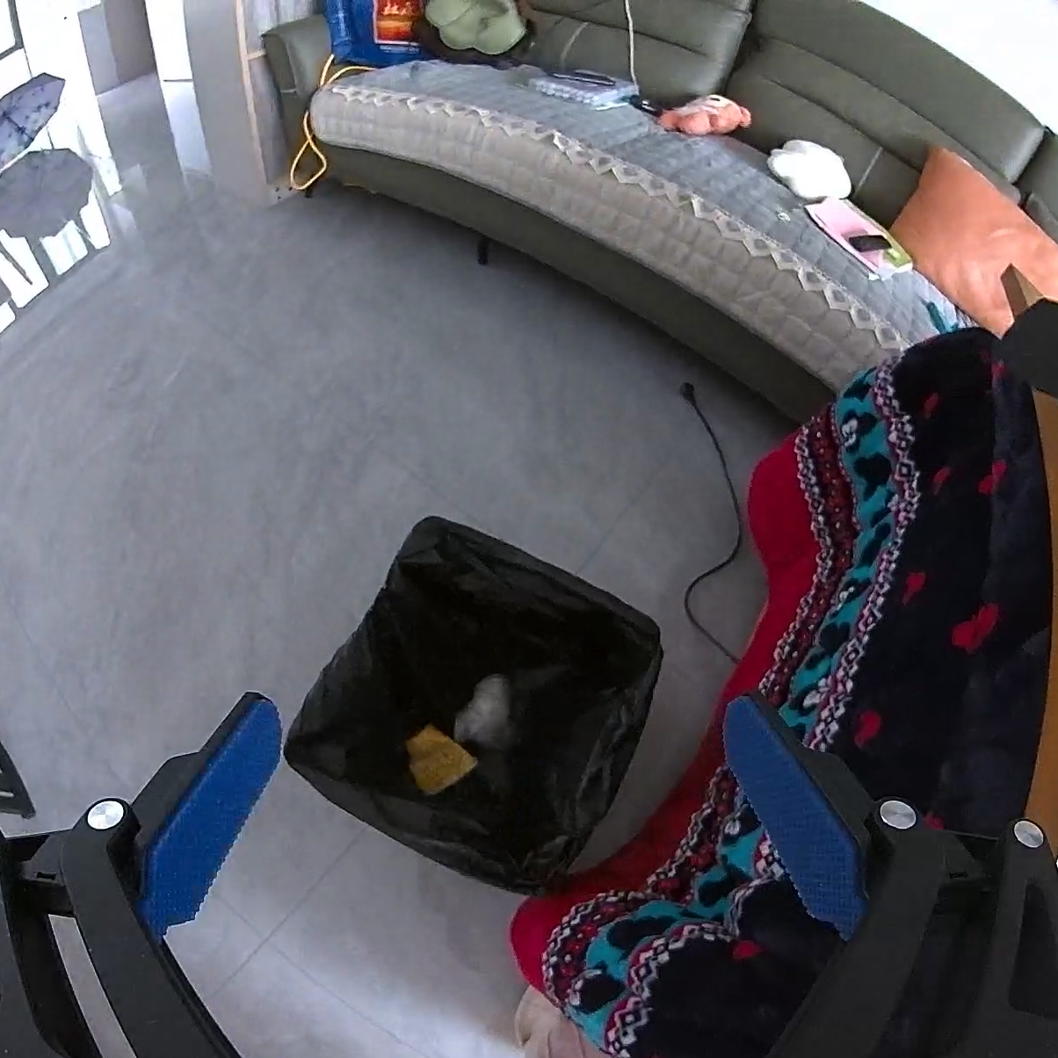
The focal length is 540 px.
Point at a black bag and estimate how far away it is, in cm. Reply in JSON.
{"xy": [465, 608], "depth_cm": 68.7}
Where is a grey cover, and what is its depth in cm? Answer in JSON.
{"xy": [699, 212], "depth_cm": 68.4}
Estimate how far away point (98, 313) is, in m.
1.059
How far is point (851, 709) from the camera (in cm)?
37.1
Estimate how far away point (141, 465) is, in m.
0.873
